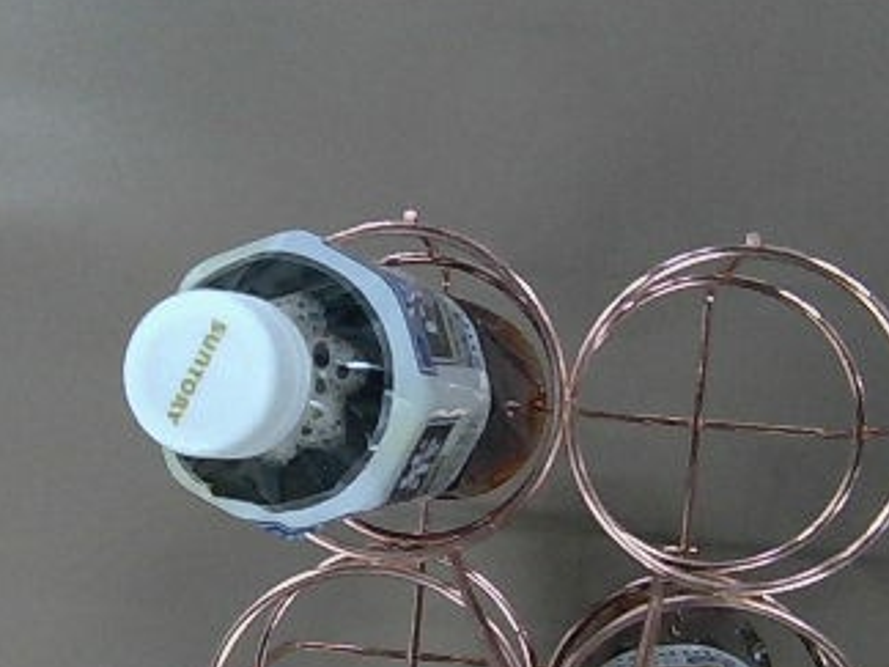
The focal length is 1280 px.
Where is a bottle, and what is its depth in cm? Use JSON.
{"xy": [308, 388], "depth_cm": 26.0}
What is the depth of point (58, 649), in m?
0.512
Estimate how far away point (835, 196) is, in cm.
48.5
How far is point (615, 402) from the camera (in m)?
0.492
